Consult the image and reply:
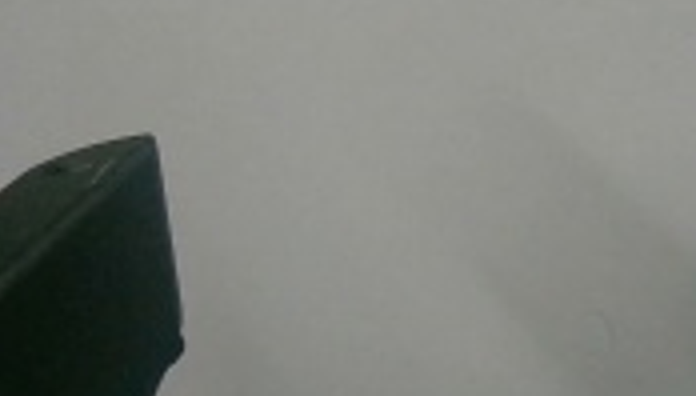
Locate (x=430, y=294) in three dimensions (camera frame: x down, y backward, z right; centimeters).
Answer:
(1.7, -15.0, 1.5)

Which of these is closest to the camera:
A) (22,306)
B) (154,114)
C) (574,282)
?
(22,306)

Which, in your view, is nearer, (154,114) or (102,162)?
(102,162)

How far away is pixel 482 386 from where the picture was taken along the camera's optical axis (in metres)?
0.140

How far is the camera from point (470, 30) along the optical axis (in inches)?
6.65

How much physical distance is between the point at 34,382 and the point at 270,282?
0.092 metres

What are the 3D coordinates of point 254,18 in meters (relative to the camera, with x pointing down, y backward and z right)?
(-0.039, -0.195, -0.019)

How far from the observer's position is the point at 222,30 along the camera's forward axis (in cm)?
19.8

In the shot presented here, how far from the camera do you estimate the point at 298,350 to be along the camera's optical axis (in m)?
0.157

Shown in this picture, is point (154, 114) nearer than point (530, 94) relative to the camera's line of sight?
No

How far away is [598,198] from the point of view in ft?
0.471

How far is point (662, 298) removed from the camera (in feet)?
0.434

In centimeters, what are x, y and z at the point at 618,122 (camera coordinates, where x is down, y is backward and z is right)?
(-1.3, -14.8, 4.7)

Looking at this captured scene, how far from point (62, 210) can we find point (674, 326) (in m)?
0.091

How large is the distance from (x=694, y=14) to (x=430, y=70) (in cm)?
5.1

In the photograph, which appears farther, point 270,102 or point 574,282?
point 270,102

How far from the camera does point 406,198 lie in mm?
160

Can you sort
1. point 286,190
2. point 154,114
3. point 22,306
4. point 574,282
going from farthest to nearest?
point 154,114, point 286,190, point 574,282, point 22,306

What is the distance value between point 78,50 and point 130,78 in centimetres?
2.0

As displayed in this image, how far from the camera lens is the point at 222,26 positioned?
19.8 centimetres

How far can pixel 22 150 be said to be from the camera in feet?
0.684

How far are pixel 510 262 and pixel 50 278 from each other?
8.7 cm
